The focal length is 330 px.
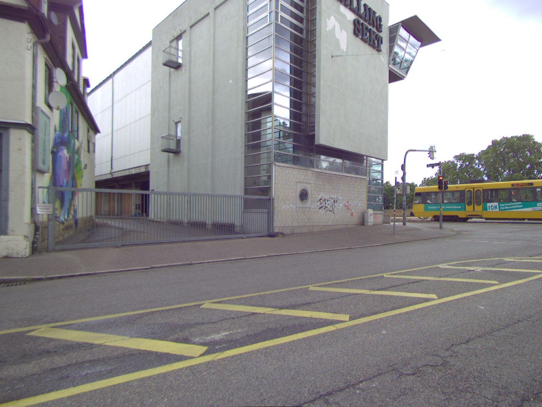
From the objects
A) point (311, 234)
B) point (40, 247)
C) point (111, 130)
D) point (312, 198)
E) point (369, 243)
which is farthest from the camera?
point (111, 130)

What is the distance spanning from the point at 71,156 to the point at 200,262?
11411 mm

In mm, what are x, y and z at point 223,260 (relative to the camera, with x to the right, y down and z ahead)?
(-1362, 1563, 9512)

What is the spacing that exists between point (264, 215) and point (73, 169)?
9.95 m

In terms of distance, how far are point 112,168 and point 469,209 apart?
1465 inches

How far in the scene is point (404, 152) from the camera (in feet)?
86.5

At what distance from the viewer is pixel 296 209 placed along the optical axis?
746 inches

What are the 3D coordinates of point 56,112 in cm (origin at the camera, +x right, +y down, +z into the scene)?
(-861, -350, 1351)

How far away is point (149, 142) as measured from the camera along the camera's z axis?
91.0 feet

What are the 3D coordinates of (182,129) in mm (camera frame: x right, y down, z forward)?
(-6397, -5078, 24103)

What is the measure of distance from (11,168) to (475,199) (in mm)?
33054

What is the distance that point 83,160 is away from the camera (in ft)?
66.6

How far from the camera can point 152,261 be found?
915cm

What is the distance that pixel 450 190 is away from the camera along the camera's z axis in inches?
1241

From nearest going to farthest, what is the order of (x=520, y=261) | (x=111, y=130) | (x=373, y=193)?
(x=520, y=261), (x=373, y=193), (x=111, y=130)

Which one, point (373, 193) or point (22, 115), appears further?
point (373, 193)

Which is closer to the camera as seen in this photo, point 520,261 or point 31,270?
point 31,270

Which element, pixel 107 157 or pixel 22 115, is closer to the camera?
pixel 22 115

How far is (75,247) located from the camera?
36.4 ft

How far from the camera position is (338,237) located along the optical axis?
50.8ft

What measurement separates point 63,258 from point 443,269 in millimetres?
9683

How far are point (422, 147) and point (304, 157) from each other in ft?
47.8

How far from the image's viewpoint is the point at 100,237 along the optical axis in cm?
1404
